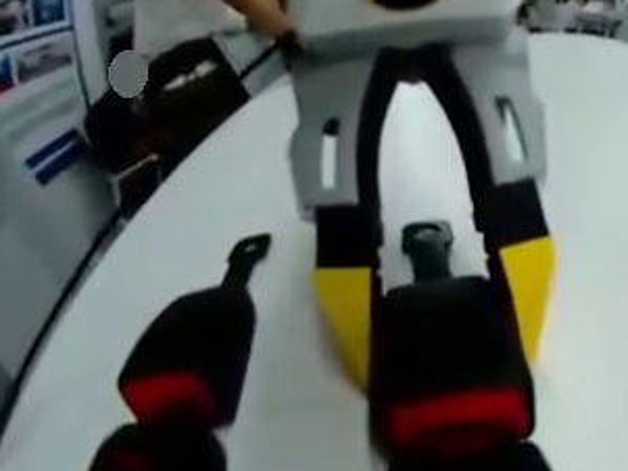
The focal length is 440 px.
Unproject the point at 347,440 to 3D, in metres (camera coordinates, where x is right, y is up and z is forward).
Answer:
(0.009, -0.073, 0.147)

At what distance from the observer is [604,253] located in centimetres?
19.6

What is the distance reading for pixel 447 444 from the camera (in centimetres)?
11.1

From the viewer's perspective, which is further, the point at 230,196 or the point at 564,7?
the point at 564,7

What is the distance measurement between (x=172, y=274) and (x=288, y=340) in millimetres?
138

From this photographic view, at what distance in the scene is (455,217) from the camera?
0.868 ft

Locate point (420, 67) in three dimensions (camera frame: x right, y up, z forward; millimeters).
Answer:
(37, 67, 161)

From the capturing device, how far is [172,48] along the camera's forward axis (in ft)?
3.642

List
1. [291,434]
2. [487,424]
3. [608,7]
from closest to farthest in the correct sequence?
[487,424] < [291,434] < [608,7]

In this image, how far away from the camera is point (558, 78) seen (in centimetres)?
60.5

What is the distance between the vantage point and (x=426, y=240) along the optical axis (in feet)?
0.773

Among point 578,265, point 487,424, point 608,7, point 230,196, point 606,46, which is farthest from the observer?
point 608,7

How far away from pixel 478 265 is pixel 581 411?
0.102 meters

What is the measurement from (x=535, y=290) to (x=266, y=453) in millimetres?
117

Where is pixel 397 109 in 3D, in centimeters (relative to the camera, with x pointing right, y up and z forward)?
(9.7, 16.3, 54.4)

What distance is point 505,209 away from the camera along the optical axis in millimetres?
143

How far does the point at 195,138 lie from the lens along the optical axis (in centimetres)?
117.9

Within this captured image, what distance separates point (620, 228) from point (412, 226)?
126 mm

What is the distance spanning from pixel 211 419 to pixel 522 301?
0.127 metres

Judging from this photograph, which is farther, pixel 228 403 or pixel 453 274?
pixel 453 274

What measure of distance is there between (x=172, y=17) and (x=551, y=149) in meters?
1.117

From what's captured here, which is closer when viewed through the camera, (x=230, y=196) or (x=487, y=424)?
(x=487, y=424)

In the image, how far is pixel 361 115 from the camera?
15.7 centimetres
